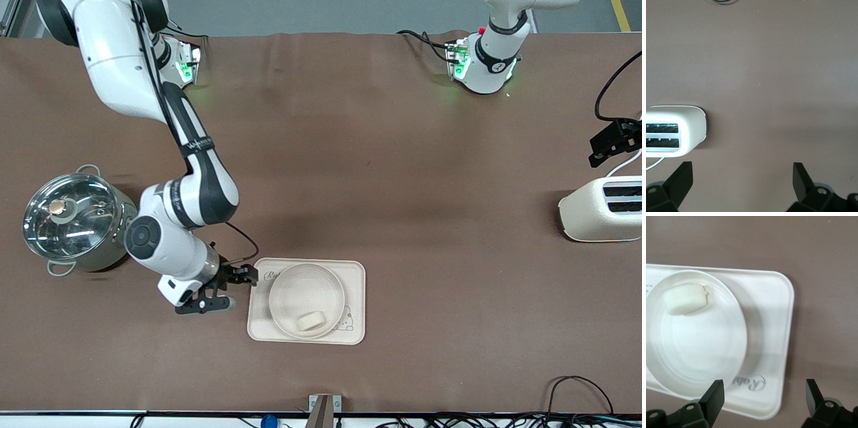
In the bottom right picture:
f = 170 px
The bun located at (684, 299): offset from the fingertips, in the hand frame? (in inches) A rough figure will do. Reply in plain English. The gripper-frame move from the fingertips to the bun located at (684, 299) is 5 inches to the left, 3 inches up and 4 inches forward.
The plate located at (691, 349): offset from the fingertips, in the hand frame? (in inches) A rough figure will do. Reply in plain English. The gripper-frame move from the fingertips to the plate located at (691, 349) is 5 inches to the left, 0 inches up and 5 inches forward.
The tray located at (777, 349): offset from the fingertips, in the hand frame? (in inches) A rough figure will do. Reply in plain English. The gripper-frame move from the fingertips to the tray located at (777, 349) is 1 inch to the right, 0 inches up and 4 inches forward.
